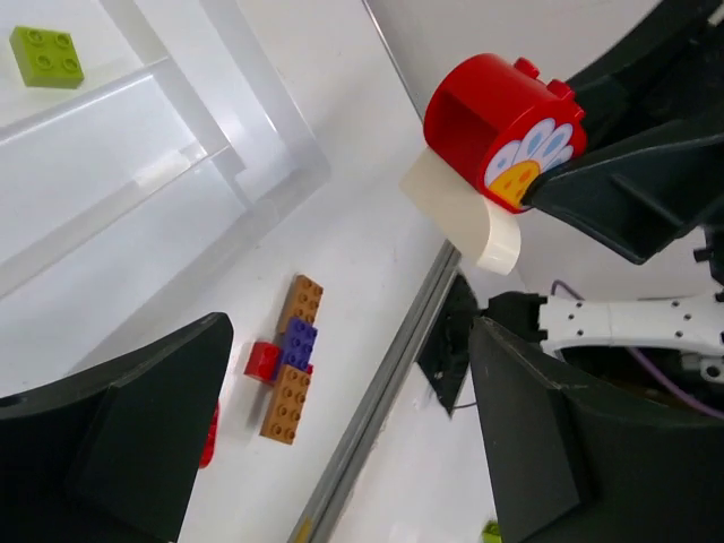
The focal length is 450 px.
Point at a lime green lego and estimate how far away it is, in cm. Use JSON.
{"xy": [46, 57], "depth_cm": 29.1}
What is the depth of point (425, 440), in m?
0.598
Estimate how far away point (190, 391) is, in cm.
11.8
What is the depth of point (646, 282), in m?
0.800
